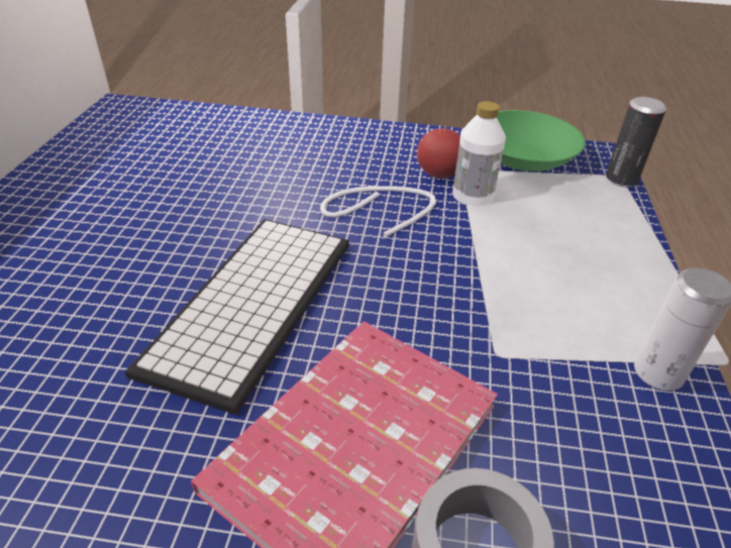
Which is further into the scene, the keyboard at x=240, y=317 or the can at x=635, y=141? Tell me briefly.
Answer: That would be the can.
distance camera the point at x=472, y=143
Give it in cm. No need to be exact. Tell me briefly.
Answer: Roughly 82 cm.
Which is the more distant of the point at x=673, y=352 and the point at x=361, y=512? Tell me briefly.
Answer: The point at x=673, y=352 is the more distant one.
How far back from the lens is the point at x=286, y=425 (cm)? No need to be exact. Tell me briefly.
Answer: It's 55 cm away.
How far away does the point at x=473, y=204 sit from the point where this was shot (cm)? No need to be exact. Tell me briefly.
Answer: Estimated at 88 cm.
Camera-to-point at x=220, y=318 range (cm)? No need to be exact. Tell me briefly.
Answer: Its depth is about 66 cm.
